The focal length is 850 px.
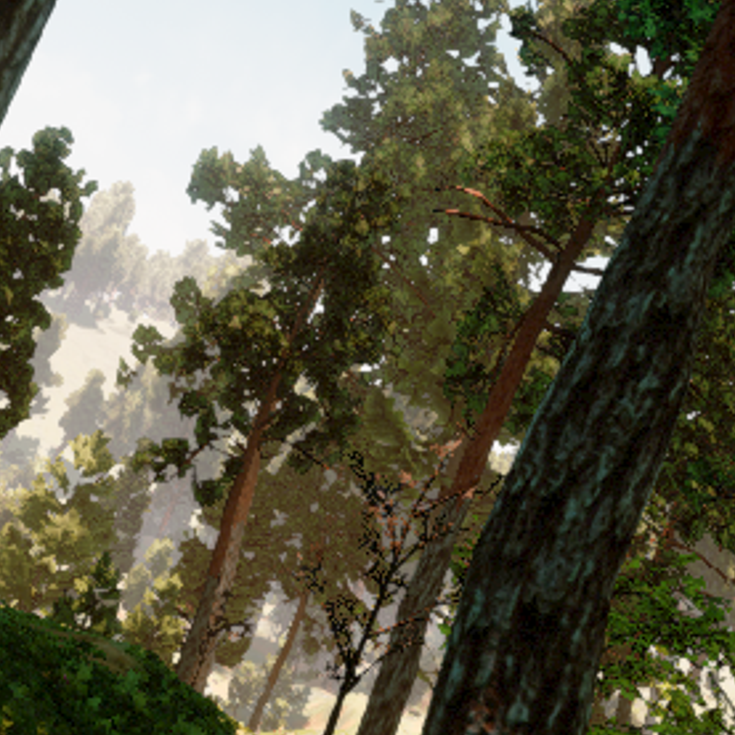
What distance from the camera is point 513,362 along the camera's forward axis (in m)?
27.4

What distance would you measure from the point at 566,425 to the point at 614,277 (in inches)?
31.0

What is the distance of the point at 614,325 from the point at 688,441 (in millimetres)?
38855

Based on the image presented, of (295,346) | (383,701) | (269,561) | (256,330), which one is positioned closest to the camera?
(383,701)

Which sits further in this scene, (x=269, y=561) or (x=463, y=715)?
(x=269, y=561)

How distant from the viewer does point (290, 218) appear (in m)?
59.8

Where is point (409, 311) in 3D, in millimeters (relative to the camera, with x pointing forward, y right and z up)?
(54875, 2482, 3933)

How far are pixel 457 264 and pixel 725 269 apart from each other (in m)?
33.9

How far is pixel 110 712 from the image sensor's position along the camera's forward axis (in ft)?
35.5

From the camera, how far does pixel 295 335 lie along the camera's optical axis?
35.7 meters

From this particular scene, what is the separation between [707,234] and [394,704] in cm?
2269

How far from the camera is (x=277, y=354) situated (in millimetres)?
33471

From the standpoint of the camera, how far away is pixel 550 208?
80.8 ft

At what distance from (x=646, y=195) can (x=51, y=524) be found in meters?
55.2

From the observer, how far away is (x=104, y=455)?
56.2 m

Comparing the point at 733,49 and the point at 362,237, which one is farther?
the point at 362,237

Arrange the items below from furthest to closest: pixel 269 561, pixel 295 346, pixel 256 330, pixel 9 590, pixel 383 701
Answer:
pixel 269 561 → pixel 9 590 → pixel 295 346 → pixel 256 330 → pixel 383 701

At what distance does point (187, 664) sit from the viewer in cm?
3274

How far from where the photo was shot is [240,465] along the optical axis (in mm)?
32471

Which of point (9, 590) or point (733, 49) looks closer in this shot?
point (733, 49)

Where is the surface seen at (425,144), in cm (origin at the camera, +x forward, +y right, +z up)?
(6398, 430, 1740)

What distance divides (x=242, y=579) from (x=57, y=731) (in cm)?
5634

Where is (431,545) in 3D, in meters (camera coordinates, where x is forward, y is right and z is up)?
(25.87, 1.67, -4.85)
